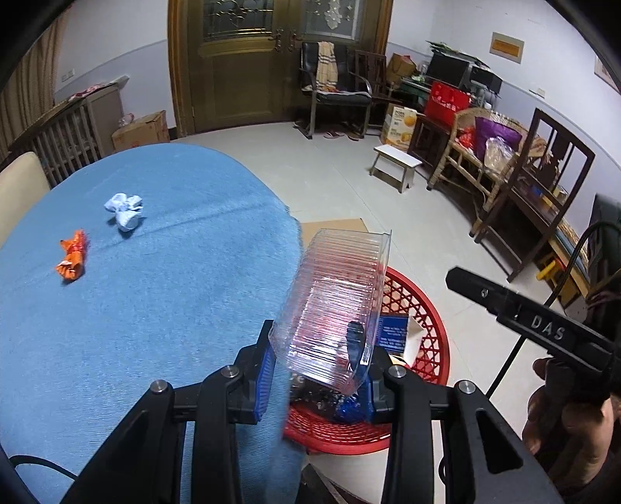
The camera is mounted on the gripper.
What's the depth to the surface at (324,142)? approx. 192.3 centimetres
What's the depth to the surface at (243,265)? approx. 23.5 centimetres
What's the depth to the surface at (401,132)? approx. 184.6 centimetres
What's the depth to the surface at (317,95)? approx. 160.8 centimetres
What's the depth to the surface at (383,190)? approx. 147.7 centimetres
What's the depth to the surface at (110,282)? approx. 20.5 centimetres
